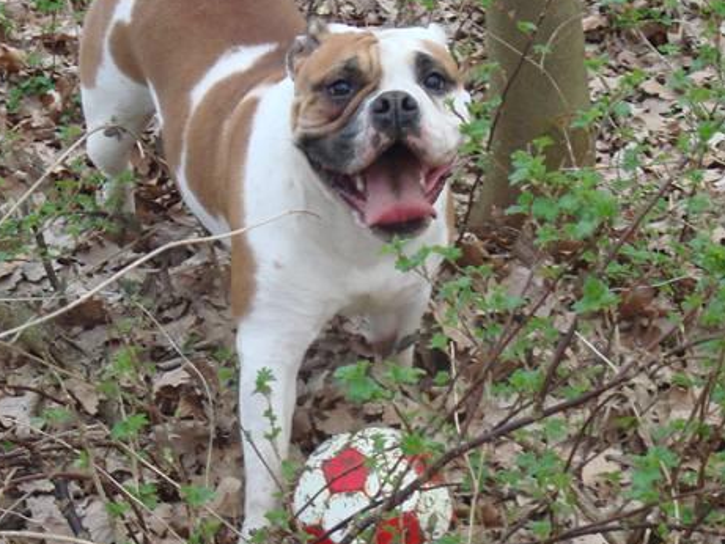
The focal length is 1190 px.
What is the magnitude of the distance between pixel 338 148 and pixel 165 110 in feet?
4.93

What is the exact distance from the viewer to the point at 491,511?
136 inches

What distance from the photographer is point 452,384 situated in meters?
2.79

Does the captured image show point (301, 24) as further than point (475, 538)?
Yes

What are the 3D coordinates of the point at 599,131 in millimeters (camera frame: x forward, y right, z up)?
(5371, 1063, 629)

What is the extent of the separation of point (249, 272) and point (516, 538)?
1.16 meters

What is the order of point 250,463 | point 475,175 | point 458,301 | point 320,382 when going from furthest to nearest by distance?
point 475,175, point 320,382, point 250,463, point 458,301

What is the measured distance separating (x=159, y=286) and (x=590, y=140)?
1.83m

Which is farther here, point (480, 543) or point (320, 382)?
point (320, 382)

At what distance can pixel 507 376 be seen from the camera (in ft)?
11.4

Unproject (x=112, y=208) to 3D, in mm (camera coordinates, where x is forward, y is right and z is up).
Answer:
(4969, -1043, 265)

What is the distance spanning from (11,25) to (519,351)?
4688 mm

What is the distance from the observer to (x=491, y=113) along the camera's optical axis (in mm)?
4476

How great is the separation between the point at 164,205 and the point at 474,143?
2.85 meters

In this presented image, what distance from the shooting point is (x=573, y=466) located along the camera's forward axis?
10.9 feet

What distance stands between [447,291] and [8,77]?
4.35m

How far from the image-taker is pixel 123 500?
340 centimetres

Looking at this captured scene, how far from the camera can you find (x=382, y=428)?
352 centimetres

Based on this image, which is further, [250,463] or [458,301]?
[250,463]

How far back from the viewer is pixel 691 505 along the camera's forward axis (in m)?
2.99

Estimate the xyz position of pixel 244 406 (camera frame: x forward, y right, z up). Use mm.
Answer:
(3618, -360, -411)

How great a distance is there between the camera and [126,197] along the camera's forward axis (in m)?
5.08

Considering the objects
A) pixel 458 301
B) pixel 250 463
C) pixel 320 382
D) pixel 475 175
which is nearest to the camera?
pixel 458 301
